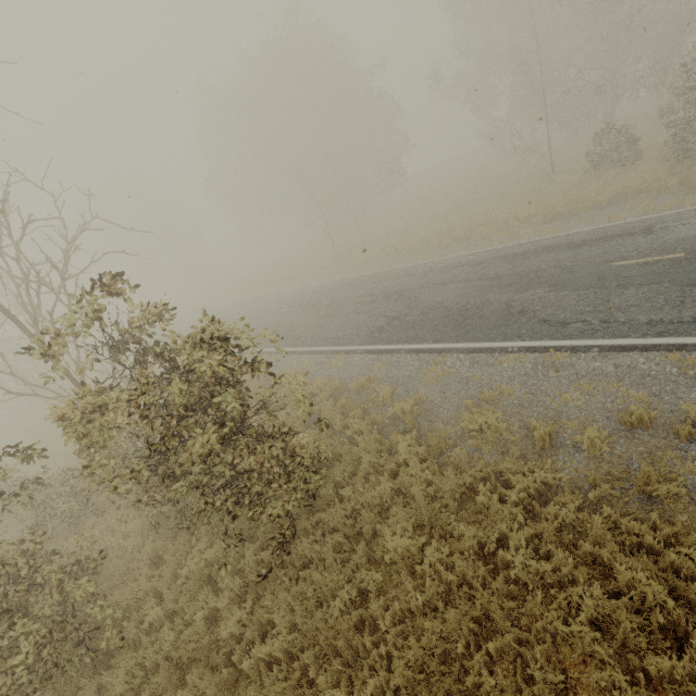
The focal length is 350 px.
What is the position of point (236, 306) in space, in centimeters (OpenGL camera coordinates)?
(-825, 310, -2575)

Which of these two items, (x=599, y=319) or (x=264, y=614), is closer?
(x=264, y=614)

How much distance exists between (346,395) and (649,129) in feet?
79.2

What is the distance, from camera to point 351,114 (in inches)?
1287

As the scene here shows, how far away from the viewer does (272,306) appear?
21391 millimetres

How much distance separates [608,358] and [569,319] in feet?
5.33

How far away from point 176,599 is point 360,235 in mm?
26798

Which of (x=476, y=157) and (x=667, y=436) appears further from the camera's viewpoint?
(x=476, y=157)

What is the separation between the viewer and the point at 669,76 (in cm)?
1930

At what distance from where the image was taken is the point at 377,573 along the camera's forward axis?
5855 mm

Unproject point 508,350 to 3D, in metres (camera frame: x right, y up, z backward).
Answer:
(4.10, -0.07, -8.89)

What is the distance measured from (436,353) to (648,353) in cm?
468

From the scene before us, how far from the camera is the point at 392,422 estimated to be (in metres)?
8.57

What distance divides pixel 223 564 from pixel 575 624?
15.8 ft

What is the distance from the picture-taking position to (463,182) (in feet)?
98.2

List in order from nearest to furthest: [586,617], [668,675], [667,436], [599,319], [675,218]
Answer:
[668,675], [586,617], [667,436], [599,319], [675,218]

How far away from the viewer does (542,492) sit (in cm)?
577

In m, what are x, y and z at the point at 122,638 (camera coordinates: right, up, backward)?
(-3.65, -4.71, -5.63)

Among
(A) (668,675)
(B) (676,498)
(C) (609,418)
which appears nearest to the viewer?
(A) (668,675)

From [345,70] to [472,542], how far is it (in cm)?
3415

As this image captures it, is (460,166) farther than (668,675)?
Yes
